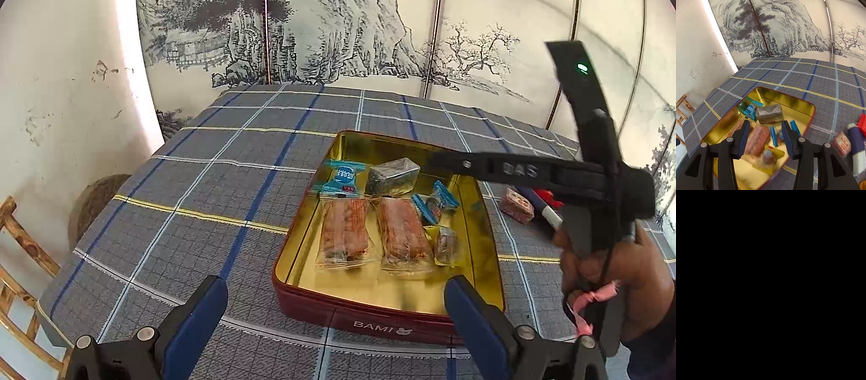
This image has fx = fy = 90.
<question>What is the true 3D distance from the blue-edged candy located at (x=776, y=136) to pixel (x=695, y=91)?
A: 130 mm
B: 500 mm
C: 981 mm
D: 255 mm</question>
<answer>C</answer>
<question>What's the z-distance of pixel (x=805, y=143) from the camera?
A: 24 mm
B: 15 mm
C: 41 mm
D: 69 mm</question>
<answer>D</answer>
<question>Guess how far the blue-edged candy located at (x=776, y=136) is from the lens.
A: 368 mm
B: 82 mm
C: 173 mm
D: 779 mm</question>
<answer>C</answer>
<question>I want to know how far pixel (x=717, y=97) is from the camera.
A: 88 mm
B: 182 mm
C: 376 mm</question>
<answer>C</answer>
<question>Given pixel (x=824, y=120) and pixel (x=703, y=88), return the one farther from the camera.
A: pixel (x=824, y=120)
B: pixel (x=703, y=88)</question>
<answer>B</answer>
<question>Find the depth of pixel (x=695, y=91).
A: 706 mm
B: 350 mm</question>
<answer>A</answer>
